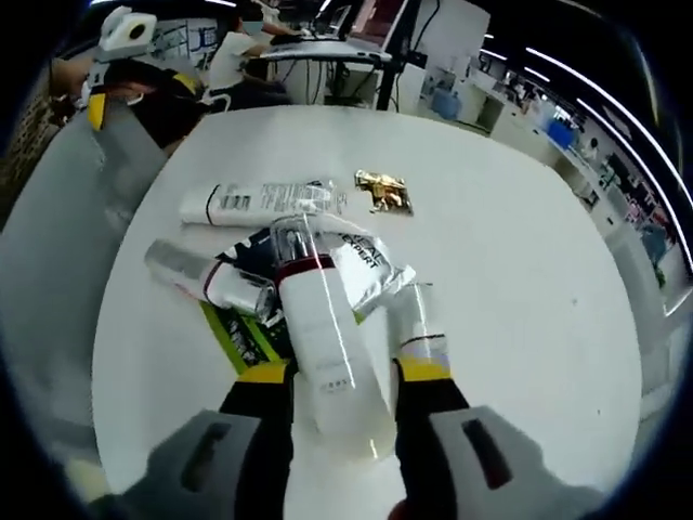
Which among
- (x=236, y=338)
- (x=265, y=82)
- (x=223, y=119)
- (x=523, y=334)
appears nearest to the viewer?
(x=236, y=338)

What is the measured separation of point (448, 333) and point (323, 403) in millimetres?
119

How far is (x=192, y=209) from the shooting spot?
17.2cm

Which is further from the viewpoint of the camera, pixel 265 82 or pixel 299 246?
pixel 265 82

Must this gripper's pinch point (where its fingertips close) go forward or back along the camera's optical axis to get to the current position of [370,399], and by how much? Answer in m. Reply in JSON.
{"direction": "back", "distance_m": 0.027}

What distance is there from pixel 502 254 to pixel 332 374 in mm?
240

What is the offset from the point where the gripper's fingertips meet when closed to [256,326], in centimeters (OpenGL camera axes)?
(-7.4, 0.8, -2.0)

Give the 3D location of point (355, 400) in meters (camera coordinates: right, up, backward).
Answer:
(0.006, -0.071, -0.099)

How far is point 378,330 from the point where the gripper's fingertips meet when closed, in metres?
0.036

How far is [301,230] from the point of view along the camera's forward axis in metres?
0.178

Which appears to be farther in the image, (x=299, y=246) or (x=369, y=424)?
(x=299, y=246)

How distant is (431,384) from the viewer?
2.95 inches

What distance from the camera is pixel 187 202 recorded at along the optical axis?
172 millimetres

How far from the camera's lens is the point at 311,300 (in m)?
0.125

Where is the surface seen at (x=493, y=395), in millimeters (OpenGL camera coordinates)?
(126, -115, -135)

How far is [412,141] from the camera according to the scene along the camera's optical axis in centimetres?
34.8

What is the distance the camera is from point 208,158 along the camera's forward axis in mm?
258

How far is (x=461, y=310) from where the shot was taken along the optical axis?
0.586 feet

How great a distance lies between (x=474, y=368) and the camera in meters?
0.150

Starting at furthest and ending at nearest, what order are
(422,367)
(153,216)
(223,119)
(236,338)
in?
1. (223,119)
2. (153,216)
3. (236,338)
4. (422,367)

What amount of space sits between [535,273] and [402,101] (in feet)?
6.735

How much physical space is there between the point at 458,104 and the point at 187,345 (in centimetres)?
360.1

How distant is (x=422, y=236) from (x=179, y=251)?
0.725 feet

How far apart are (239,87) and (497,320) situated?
5.081ft

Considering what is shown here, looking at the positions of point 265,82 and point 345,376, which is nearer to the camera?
point 345,376

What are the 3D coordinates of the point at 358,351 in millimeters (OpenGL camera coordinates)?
(8, -49, -114)

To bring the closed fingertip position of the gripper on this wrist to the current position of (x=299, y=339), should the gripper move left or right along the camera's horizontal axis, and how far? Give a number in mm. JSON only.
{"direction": "left", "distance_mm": 35}
